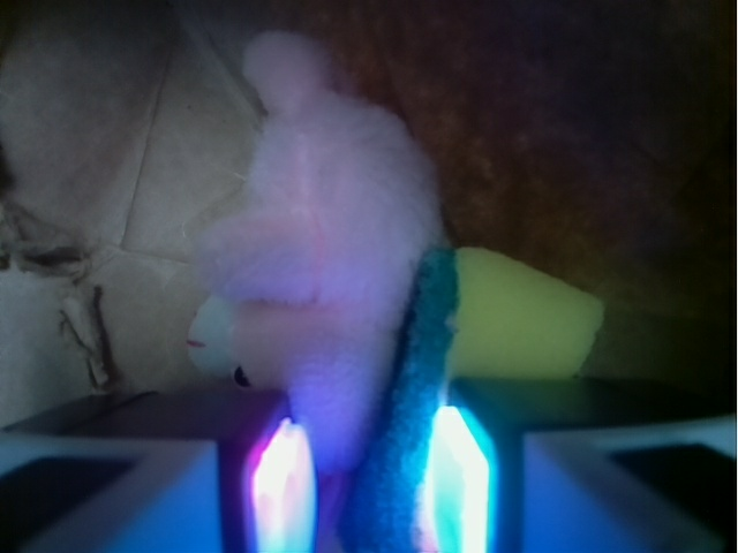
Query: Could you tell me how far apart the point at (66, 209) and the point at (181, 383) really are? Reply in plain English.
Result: Close to 3.8 centimetres.
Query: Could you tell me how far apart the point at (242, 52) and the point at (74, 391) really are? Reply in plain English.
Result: Close to 7.5 centimetres.
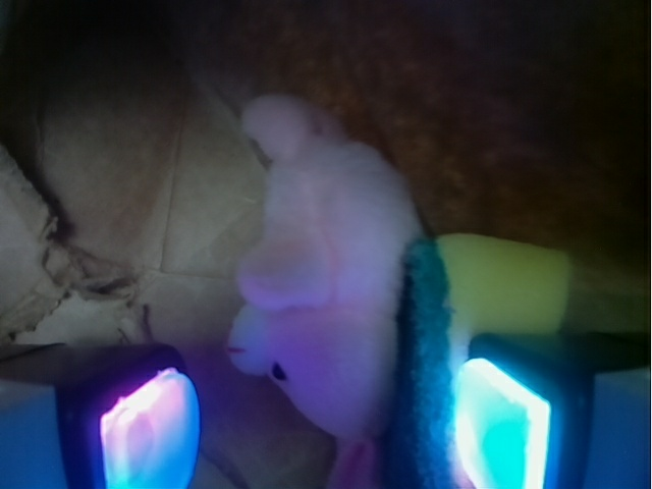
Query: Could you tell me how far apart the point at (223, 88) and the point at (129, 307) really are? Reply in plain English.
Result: Close to 5.8 centimetres.
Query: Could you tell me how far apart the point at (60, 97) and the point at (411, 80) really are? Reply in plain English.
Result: Close to 7.8 centimetres.
